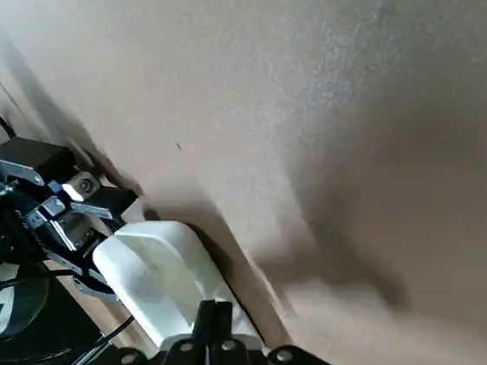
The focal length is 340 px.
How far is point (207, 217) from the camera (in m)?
0.159
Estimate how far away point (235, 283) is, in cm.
18.2
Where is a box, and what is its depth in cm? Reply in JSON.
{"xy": [158, 266], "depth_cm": 17.2}
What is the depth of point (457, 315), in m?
0.094
